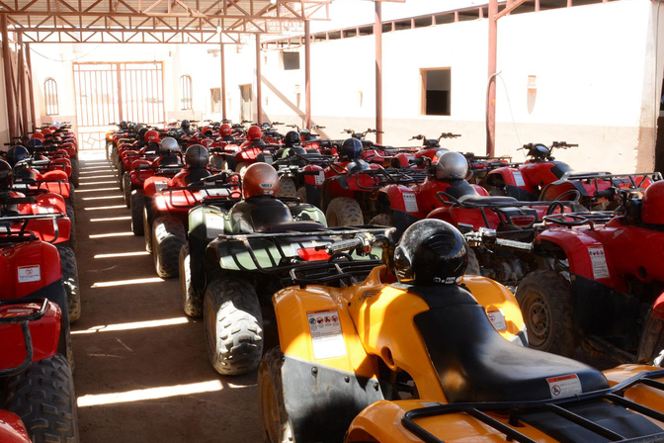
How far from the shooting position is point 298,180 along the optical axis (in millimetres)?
10203

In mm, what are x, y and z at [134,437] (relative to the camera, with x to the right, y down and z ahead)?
(-1058, 1158, 3619)

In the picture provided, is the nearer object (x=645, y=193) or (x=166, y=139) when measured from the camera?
(x=645, y=193)

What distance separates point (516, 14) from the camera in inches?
615

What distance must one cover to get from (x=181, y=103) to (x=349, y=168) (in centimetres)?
3208

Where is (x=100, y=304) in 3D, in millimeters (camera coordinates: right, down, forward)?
(-2133, 760, 6217)

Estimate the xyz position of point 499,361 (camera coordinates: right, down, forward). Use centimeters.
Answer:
(51, 43, 208)

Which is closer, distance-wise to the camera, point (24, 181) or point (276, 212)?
point (276, 212)

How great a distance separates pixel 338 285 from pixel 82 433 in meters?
1.60

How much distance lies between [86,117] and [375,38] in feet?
79.7

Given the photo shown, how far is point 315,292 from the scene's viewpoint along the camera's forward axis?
3162 millimetres

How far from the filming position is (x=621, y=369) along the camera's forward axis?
2462 millimetres

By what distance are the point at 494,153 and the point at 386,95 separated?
22.0ft

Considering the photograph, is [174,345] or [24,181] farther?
[24,181]

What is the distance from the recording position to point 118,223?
35.5 feet

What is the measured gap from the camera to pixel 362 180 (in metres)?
8.38

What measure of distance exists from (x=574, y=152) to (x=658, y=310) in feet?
34.6

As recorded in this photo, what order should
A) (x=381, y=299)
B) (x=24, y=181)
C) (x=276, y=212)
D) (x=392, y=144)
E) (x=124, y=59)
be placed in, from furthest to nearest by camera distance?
(x=124, y=59) → (x=392, y=144) → (x=24, y=181) → (x=276, y=212) → (x=381, y=299)

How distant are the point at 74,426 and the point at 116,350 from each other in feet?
7.50

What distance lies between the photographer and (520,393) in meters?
1.93

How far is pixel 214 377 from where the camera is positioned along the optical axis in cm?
442

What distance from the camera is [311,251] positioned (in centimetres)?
446

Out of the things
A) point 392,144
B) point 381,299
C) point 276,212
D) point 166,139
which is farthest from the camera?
point 392,144
